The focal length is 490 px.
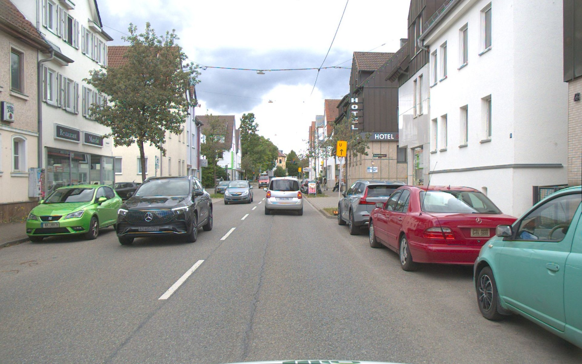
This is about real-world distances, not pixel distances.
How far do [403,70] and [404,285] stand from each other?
19410mm

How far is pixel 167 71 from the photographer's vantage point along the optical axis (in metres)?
20.7

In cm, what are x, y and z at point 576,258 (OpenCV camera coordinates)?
(226, 61, 393)

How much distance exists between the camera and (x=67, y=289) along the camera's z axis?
7076mm

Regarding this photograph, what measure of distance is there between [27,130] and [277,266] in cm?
1365

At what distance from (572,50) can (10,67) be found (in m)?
17.1

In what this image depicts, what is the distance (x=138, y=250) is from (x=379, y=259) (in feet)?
17.8

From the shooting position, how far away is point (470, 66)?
17.1 metres

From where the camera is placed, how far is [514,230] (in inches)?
198

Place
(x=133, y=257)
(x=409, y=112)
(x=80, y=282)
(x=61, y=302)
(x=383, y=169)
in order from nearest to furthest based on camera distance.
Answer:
(x=61, y=302) < (x=80, y=282) < (x=133, y=257) < (x=409, y=112) < (x=383, y=169)

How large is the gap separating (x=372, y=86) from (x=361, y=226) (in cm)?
2690

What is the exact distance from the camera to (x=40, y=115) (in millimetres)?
18690

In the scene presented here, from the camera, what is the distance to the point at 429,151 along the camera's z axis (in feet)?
70.8

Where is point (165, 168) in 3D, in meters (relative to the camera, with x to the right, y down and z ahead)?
(-10.18, -0.79, 38.23)

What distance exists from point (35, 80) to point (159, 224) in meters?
10.2

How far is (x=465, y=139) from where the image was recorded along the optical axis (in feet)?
59.1

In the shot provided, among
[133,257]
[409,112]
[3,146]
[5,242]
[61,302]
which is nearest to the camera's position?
[61,302]

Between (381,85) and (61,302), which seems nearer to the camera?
(61,302)

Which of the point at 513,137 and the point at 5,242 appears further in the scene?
the point at 513,137

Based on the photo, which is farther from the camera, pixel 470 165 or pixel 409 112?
pixel 409 112

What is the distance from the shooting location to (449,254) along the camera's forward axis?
739cm

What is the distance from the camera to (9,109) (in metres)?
16.4

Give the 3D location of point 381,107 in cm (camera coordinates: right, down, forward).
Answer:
(675, -541, 3870)
